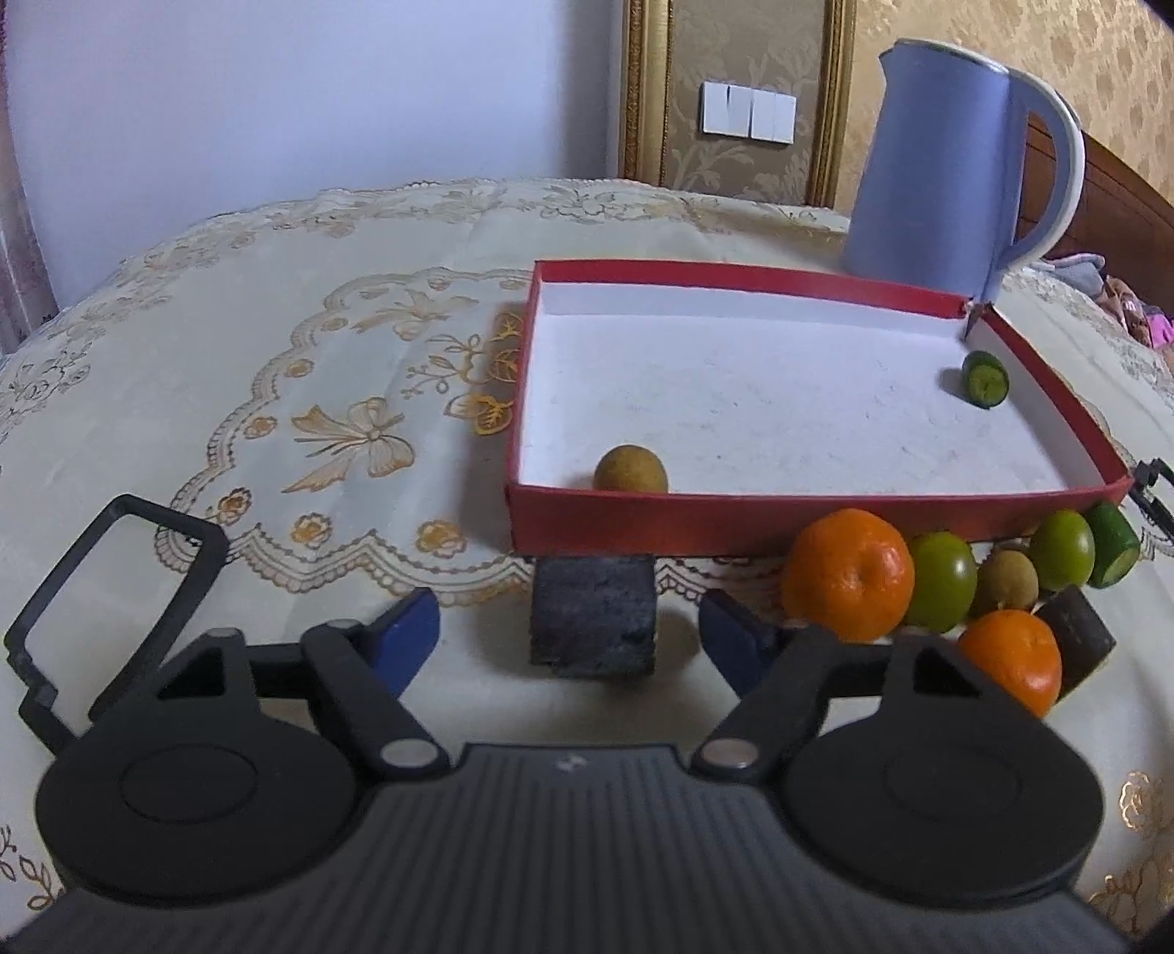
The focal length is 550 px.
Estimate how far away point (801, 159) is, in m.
0.796
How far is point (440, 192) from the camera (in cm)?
56.4
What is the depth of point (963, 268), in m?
0.334
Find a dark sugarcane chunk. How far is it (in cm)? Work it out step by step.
Position in the image: (593, 607)
Endpoints: (530, 617), (656, 617)
Size in pixels = 656 - 530 = 126 px
Actual size ≈ 3.2 cm
Distance from the camera = focal length · actual size / size in pixels = 550 · 3.2 / 126 = 14.0 cm
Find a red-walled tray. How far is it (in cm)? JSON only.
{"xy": [789, 398], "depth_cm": 25.7}
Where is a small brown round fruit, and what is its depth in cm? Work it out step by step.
Position in the image: (629, 468)
Endpoints: (597, 466), (664, 470)
Size in pixels = √((664 - 597)² + (470 - 466)²) = 67 px
Actual size ≈ 2.3 cm
Distance from the camera = focal length · actual size / size in pixels = 550 · 2.3 / 67 = 18.9 cm
